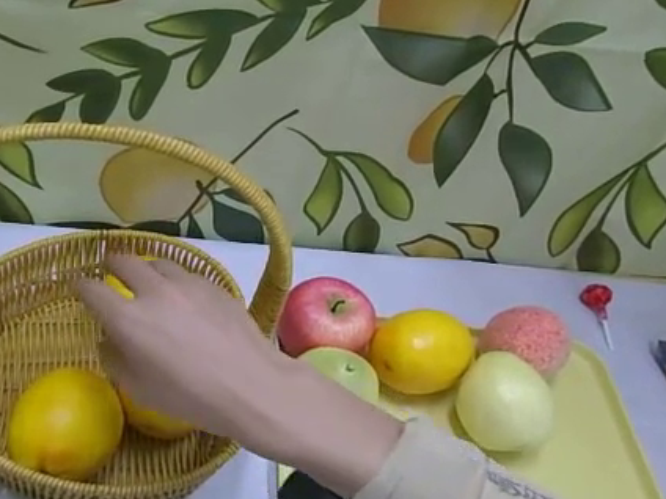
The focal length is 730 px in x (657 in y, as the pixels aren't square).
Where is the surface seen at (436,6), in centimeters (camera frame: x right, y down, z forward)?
(7.2, -19.6, 54.9)

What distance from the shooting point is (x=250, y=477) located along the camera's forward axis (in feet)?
1.772

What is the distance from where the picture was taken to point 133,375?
360mm

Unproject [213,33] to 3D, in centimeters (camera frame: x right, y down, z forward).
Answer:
(-9.1, -18.2, 54.4)

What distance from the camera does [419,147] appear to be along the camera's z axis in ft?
2.150

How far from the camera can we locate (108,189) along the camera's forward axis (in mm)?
657

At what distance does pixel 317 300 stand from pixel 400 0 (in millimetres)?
264

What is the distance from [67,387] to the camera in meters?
0.479

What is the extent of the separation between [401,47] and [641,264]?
0.404m

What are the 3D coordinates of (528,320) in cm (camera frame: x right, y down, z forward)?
(16.1, 6.6, 65.0)

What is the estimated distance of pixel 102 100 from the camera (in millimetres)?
575

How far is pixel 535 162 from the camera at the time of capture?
70.8 cm

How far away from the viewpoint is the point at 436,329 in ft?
2.022

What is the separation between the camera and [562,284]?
80.0 cm
